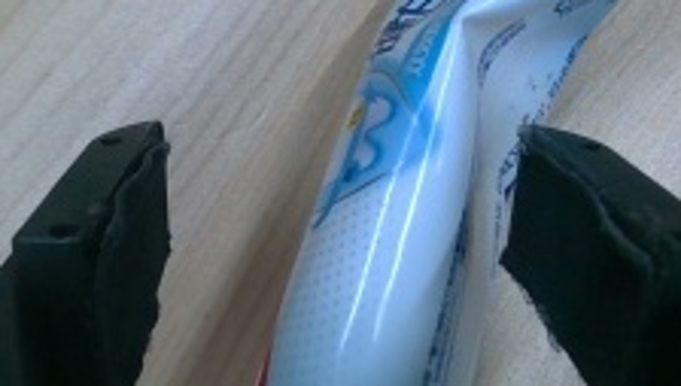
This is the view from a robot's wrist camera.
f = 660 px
Q: Compared with the surface at (123, 329), is the surface at (153, 110) closer to the camera? Write 1 for yes and 0 for no.
A: 0
Q: Guess how far the tube located at (424, 226) is from the lens. [inches] Leave out the unit.
A: 3.8
Q: Is the surface at (512, 284) set back farther from the camera than the surface at (345, 384)? Write 1 for yes and 0 for no.
A: 1
Q: In terms of depth, which comes first from the camera: the surface at (630, 59) or the surface at (384, 159)?
A: surface at (384, 159)
Q: What's the spatial distance between the tube located at (424, 226) and the surface at (153, 110)? [inches] Leave out the unit.
A: 2.7
Q: Looking at this photo, what's the depth of the surface at (676, 244)? [inches] Leave out the unit.
A: 2.8
Q: Judging from the image, how far is the surface at (384, 159) from the surface at (123, 329)? [inches] Leave out the unit.
A: 1.7
